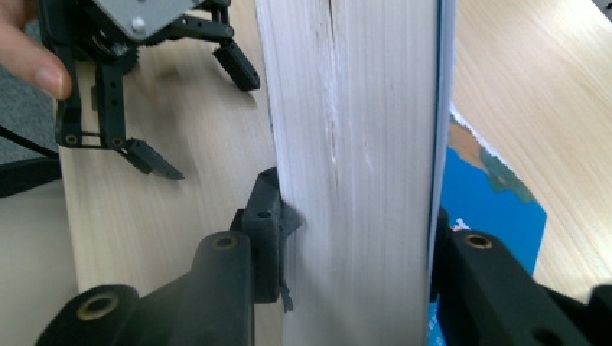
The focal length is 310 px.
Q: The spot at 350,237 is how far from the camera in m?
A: around 0.083 m
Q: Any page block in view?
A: yes
